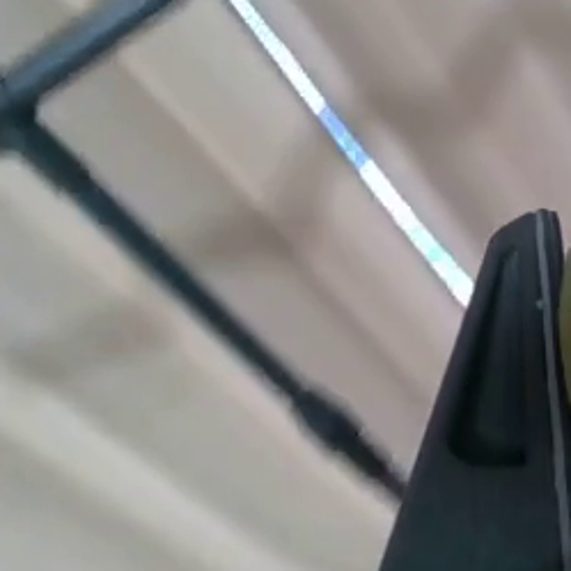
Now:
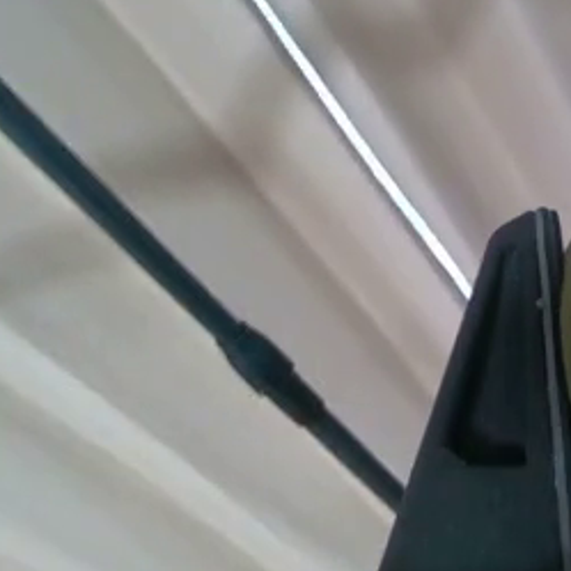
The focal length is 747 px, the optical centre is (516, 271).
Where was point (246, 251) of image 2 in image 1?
[294, 320]
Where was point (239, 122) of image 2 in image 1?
[282, 199]
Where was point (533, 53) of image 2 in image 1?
[556, 113]
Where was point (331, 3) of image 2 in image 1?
[367, 82]
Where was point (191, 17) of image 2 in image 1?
[239, 104]
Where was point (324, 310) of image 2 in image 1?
[369, 372]
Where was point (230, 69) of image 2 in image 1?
[276, 150]
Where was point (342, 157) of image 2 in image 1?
[382, 223]
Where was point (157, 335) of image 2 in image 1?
[212, 408]
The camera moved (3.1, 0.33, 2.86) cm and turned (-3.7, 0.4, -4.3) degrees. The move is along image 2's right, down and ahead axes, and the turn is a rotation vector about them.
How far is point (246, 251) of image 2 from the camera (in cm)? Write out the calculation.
Same point in image 1: (294, 320)
Lens distortion: small
Without the rotation = (294, 320) rotated by (3.7, -0.4, 4.3) degrees = (287, 255)
Disparity in x = 287 - 246 = 41 px
Pixels from centre = 287 - 516 = -229 px
Depth = (focal length * move right - pixels from centre * move ahead) / disparity = (747 * 3.1 - (-229) * 2.86) / 41 = (2315.7 - (-654.94)) / 41 = 2970.64 / 41 = 72.5 cm
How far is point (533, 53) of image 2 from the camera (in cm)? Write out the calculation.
Same point in image 1: (556, 113)
Lens distortion: small
Without the rotation = (556, 113) rotated by (3.7, -0.4, 4.3) degrees = (565, 65)
Disparity in x = 565 - 533 = 32 px
Pixels from centre = 565 - 516 = 49 px
Depth = (focal length * move right - pixels from centre * move ahead) / disparity = (747 * 3.1 - 49 * 2.86) / 32 = (2315.7 - 140.14) / 32 = 2175.56 / 32 = 68.0 cm
